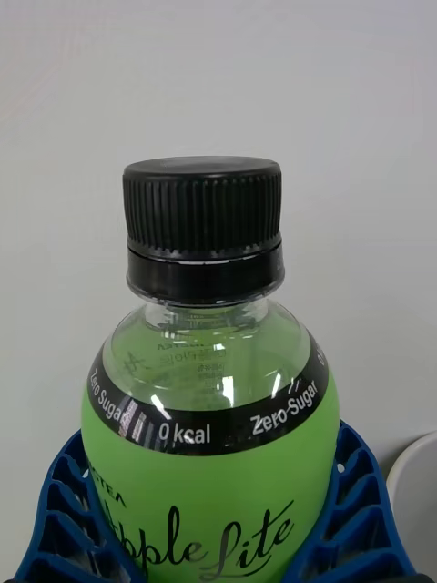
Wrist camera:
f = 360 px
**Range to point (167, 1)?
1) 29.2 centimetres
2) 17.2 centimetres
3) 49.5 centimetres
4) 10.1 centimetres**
2) 17.2 centimetres

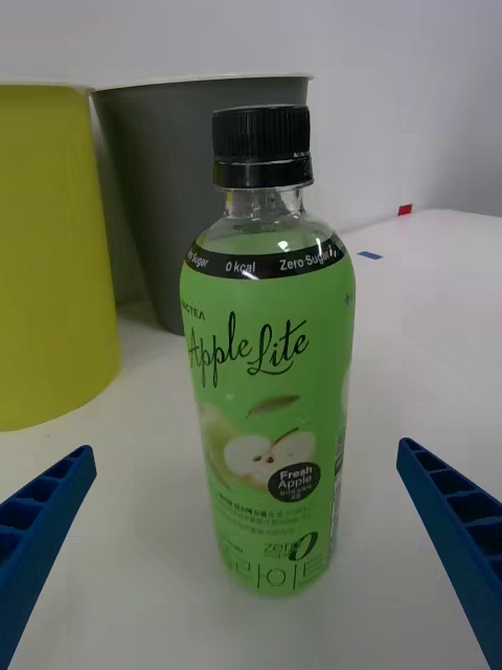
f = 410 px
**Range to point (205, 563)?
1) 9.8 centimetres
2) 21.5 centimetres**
2) 21.5 centimetres

